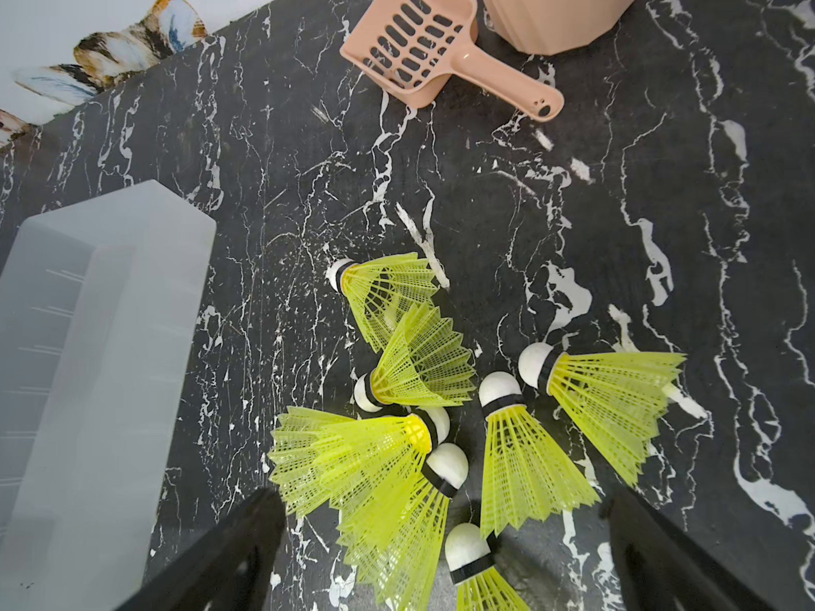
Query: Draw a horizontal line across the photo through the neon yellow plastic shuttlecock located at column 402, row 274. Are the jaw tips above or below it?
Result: The jaw tips appear below the neon yellow plastic shuttlecock located at column 402, row 274 in the photo.
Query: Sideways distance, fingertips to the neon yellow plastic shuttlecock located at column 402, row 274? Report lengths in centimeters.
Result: It's 3.3 cm to the left.
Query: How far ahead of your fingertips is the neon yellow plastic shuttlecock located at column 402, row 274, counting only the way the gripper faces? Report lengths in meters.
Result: 0.174 m along the approach axis.
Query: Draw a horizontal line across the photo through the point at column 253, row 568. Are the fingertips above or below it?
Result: The fingertips appear above the point at column 253, row 568 in the photo.
